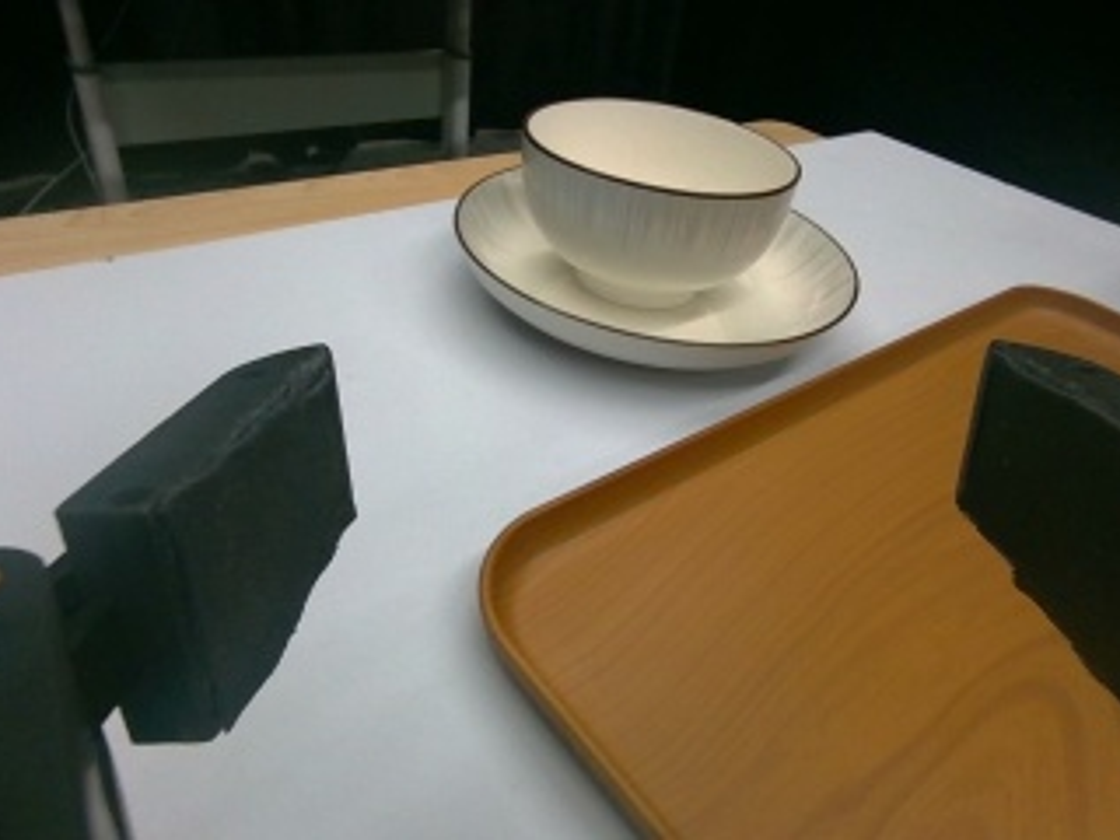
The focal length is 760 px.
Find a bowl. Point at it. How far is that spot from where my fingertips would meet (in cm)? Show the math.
Where the fingertips would meet: at (639, 387), depth: about 10.8 cm
Bowl: at (659, 218), depth: about 27.6 cm
Forward = object depth - fingertip depth = 27.6 - 10.8 = 16.8 cm
Right of the fingertips: about 1.5 cm
Down from the fingertips: about -6.9 cm
Straight-line distance = sqrt(forward^2 + right^2 + down^2) = sqrt(16.8^2 + 1.5^2 + (-6.9)^2) = 18.2 cm
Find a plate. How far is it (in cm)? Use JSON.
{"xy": [747, 323], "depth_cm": 33.9}
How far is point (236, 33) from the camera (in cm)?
147.8
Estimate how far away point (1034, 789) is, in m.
0.183
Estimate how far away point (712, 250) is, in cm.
29.0
